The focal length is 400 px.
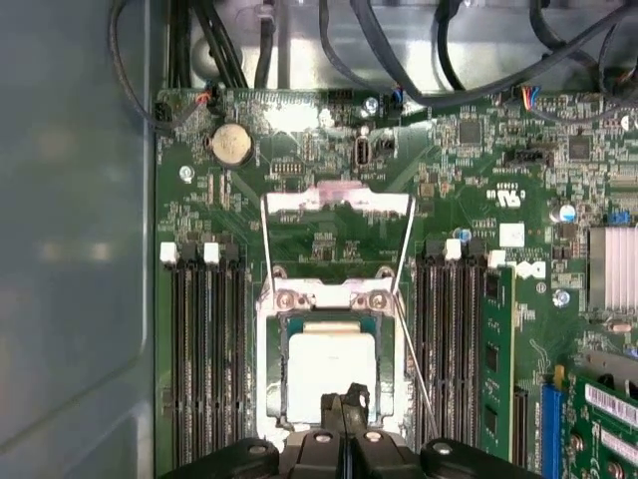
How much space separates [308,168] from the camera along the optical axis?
20.6 centimetres

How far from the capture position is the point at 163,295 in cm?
20.3

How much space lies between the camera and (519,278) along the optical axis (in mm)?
208

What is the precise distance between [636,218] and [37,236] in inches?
10.74

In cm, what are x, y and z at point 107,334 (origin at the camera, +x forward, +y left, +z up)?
(16.3, 8.8, -3.7)

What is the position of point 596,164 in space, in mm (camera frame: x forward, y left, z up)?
(208, -149, 43)

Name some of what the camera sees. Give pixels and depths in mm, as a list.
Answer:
- case wall [70, 250]: 138 mm
- chip [324, 362]: 198 mm
- flipped-open load plate [338, 205]: 204 mm
- thin lever [414, 364]: 205 mm

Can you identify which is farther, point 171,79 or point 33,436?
point 171,79

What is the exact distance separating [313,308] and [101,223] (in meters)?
0.104

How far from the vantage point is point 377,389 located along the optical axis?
204 millimetres

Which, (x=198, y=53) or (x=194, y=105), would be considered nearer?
(x=194, y=105)

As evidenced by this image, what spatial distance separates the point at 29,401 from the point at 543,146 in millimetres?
247

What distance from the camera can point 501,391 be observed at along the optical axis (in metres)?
0.182

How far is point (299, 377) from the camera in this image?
0.648ft

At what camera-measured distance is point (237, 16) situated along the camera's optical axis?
0.223m

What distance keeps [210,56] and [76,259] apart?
5.44 inches

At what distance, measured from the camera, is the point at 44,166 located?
12.3 centimetres

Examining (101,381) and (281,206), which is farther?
(281,206)
